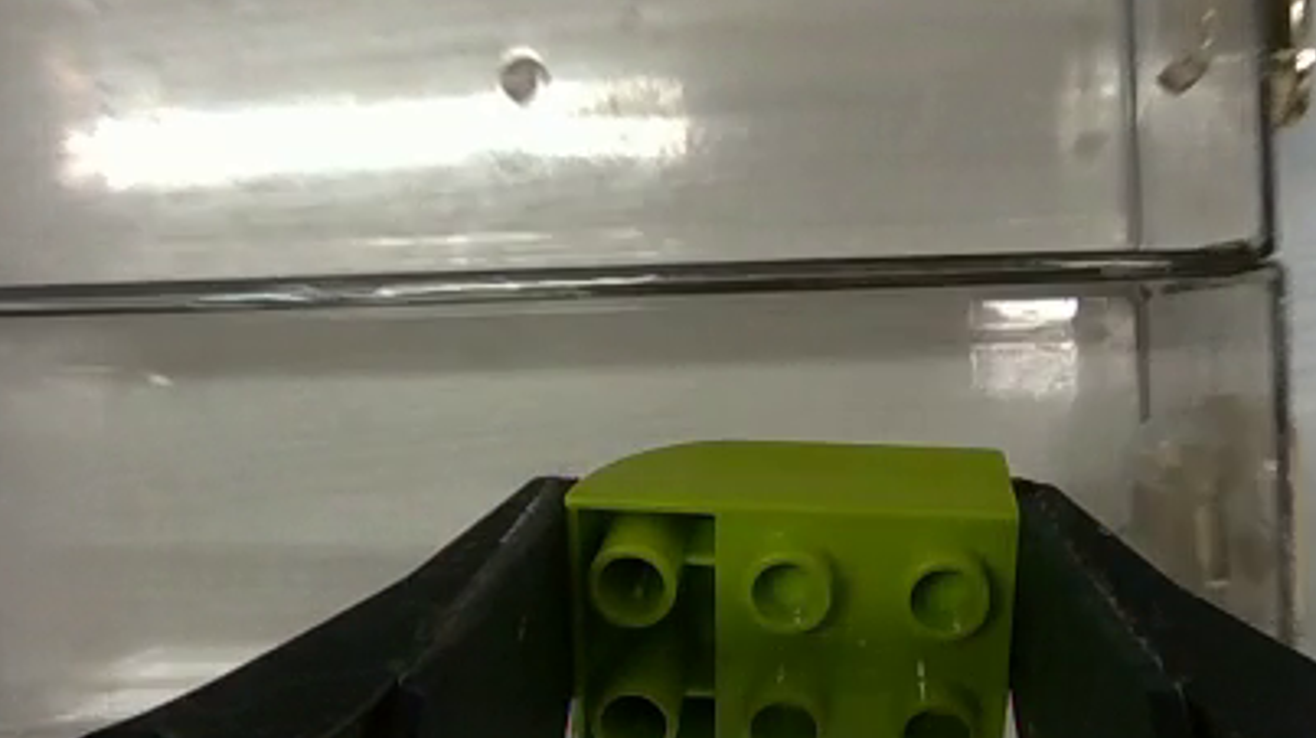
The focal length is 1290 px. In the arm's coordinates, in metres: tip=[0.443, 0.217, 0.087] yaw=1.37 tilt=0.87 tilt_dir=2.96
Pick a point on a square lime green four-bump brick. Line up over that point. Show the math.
Square lime green four-bump brick: pixel (788, 605)
Going straight down, the gripper lands at: (789, 511)
Offset right in the image ~ 0.000 m
Offset up in the image ~ -0.007 m
Image right, in the arm's axes = (cos(yaw), sin(yaw)) = (cos(1.37), sin(1.37)) = (0.199, 0.980)
Image up, in the arm's axes = (-sin(yaw), cos(yaw)) = (-0.980, 0.199)
Move = offset right * image right + offset up * image up = 0.000 * (0.199, 0.980) + (-0.007) * (-0.980, 0.199) = (0.007, -0.001) m
Target = tip + move = (0.443, 0.217) + (0.007, -0.001) = (0.450, 0.216) m
Distance to move = sqrt(0.007**2 + (-0.001)**2) = 0.007 m
Lined up to begin with (within 0.02 m)? 0.007 < 0.02, so yes
